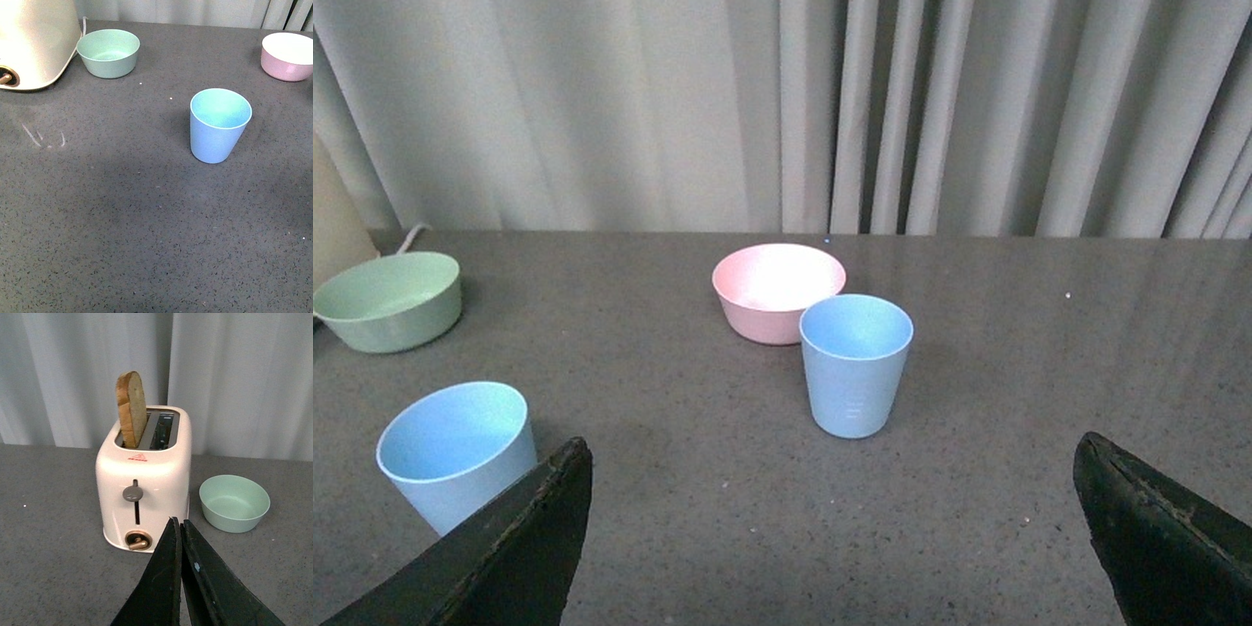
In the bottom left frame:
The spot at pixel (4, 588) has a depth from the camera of 34.8cm.
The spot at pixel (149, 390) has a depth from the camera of 56.4cm.
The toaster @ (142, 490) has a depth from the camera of 30.6cm.
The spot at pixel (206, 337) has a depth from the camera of 51.1cm.
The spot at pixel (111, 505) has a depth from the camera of 34.5cm.
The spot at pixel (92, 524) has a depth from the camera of 44.9cm.
